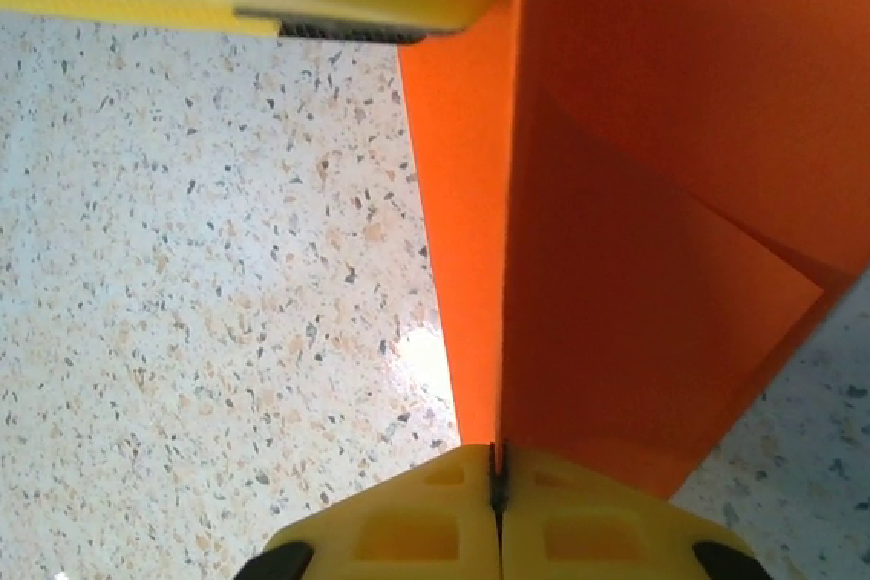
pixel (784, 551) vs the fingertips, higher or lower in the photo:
lower
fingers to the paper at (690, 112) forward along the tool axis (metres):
0.03
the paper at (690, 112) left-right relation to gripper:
right
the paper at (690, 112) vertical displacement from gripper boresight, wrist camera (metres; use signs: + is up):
0.05
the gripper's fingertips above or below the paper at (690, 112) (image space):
below
